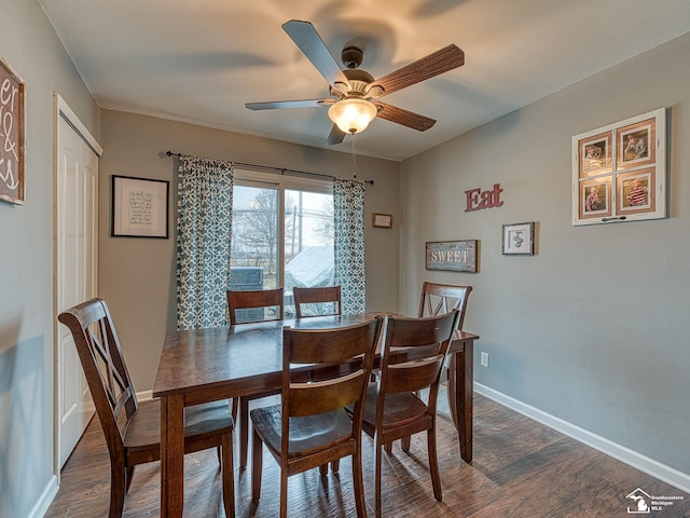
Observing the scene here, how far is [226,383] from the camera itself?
1.28 meters

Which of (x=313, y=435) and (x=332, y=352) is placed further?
(x=313, y=435)

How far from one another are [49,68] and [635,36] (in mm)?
3222

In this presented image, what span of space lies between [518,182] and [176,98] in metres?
2.88

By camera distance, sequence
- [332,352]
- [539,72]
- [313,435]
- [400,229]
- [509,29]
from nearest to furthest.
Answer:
[332,352]
[313,435]
[509,29]
[539,72]
[400,229]

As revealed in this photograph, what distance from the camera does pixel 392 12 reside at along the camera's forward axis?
163cm

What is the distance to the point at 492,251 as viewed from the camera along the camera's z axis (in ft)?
9.59

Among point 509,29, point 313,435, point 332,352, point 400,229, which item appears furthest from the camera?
point 400,229

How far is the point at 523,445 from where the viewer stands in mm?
2195

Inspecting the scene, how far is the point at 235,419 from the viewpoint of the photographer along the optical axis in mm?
2230

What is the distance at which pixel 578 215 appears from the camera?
2.27 m

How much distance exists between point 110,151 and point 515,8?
3.05m

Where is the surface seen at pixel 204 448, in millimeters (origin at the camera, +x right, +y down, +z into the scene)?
(-629, 846, 1431)

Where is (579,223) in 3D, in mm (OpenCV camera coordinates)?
(1657, -248, 2262)

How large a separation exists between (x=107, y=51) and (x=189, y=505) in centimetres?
265

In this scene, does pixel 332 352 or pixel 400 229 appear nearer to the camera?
pixel 332 352

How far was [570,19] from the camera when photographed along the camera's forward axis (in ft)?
5.52

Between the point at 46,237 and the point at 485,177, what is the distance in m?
3.23

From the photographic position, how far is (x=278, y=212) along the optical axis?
3.39 metres

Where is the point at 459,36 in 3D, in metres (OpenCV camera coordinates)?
(0.65, -1.26, 1.81)

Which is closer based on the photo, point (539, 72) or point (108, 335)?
point (108, 335)

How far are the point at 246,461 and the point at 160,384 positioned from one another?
3.33 ft

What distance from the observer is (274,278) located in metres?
3.40
